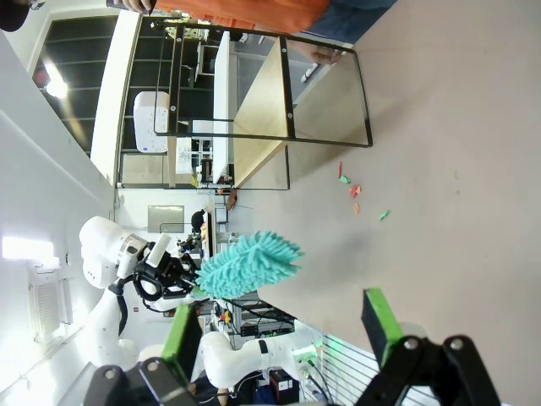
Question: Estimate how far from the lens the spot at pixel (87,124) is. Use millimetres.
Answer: 4825

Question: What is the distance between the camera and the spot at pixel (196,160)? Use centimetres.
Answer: 516.1

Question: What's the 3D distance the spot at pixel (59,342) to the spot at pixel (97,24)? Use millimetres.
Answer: 6142

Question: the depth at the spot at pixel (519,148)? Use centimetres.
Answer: 24.6

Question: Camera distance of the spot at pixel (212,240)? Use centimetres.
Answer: 234.9

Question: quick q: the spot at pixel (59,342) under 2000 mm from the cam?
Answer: no

